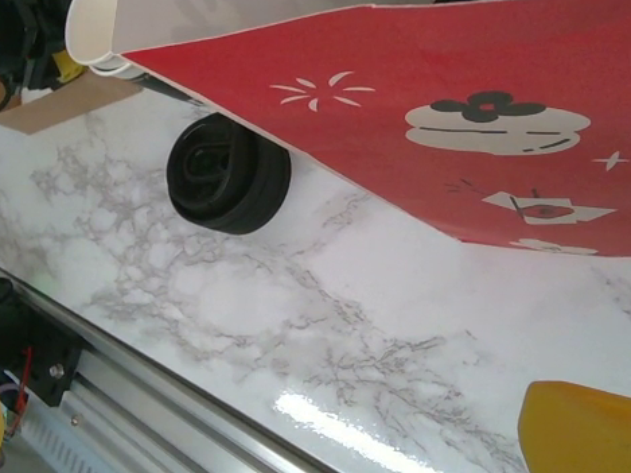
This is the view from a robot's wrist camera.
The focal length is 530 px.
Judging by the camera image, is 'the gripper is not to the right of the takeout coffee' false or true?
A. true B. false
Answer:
B
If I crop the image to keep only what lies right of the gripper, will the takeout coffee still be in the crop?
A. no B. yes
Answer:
A
